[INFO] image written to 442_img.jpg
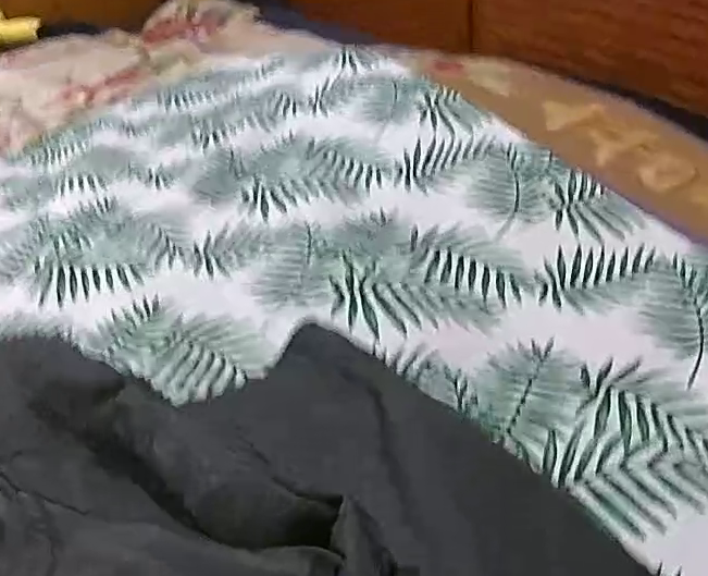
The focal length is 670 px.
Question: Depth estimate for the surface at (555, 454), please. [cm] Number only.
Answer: 34.0

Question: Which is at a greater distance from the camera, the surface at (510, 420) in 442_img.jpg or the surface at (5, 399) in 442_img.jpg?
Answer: surface at (510, 420) in 442_img.jpg

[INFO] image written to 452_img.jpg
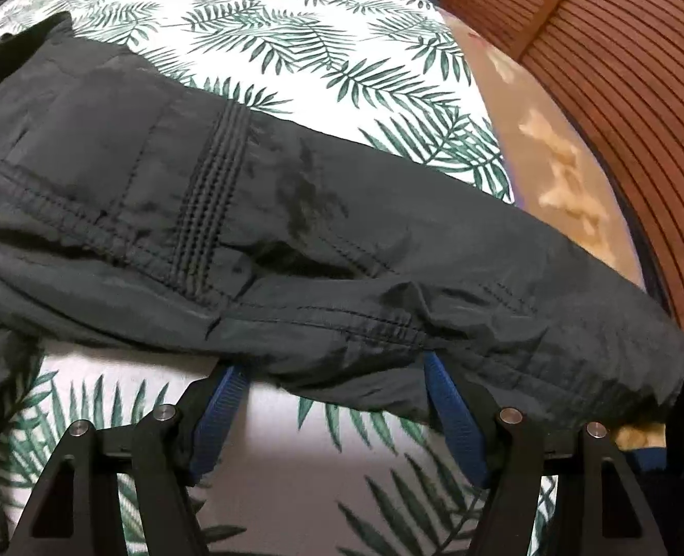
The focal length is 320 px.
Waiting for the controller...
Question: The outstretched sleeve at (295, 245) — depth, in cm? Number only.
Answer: 12.0

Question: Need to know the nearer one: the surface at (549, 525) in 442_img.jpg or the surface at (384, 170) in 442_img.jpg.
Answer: surface at (549, 525) in 442_img.jpg

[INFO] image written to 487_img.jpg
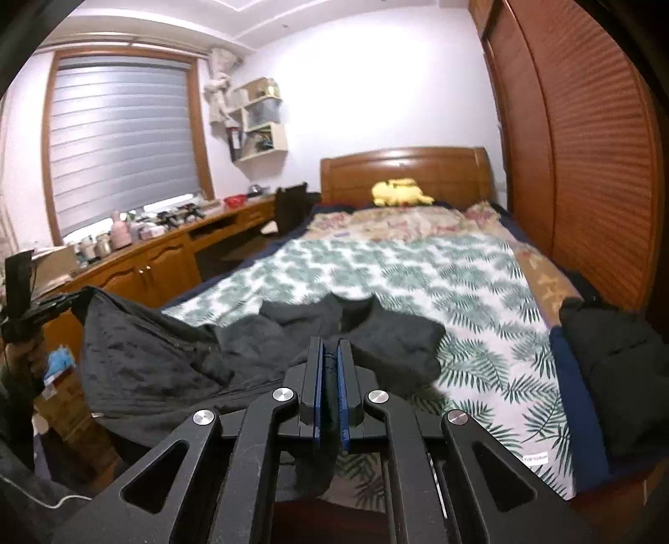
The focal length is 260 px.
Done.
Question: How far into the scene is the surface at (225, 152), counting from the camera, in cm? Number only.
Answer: 220.5

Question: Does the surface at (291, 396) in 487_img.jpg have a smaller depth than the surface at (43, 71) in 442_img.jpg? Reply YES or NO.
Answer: YES

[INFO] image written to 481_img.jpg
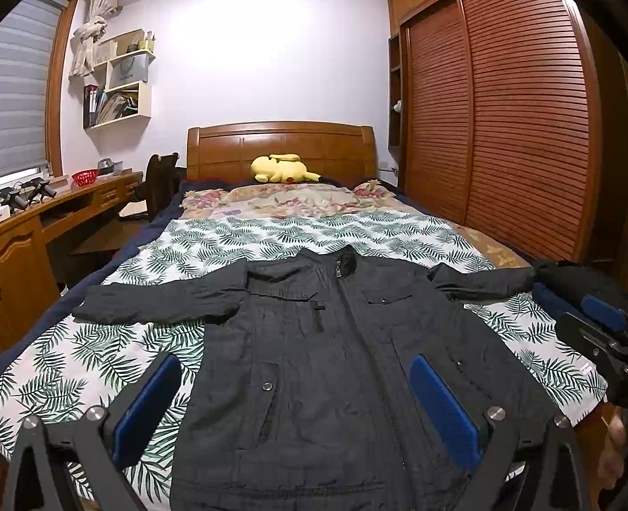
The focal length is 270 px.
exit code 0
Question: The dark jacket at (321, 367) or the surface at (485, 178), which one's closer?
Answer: dark jacket at (321, 367)

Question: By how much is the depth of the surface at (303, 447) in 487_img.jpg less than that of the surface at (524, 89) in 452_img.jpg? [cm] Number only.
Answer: 18.9

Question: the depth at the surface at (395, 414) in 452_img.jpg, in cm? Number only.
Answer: 12.0

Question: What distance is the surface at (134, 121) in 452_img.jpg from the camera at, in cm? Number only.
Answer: 10.2

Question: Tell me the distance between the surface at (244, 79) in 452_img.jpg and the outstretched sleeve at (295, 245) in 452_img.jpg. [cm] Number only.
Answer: 16.2

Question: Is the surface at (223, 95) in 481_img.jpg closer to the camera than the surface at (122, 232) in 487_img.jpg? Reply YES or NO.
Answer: NO

